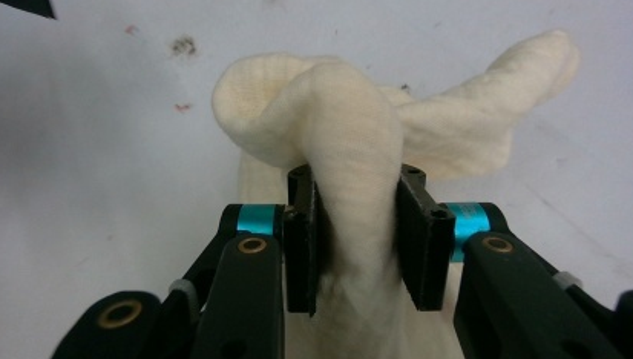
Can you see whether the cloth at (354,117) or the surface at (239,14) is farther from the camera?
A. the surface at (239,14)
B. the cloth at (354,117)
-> A. the surface at (239,14)
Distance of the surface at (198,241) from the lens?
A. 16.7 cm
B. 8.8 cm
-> A. 16.7 cm
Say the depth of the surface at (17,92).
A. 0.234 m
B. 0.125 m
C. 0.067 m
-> A. 0.234 m
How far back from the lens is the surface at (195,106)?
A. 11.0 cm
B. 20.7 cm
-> B. 20.7 cm
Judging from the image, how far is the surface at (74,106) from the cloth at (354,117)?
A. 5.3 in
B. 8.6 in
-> B. 8.6 in
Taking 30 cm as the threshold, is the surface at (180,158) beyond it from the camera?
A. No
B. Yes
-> A. No
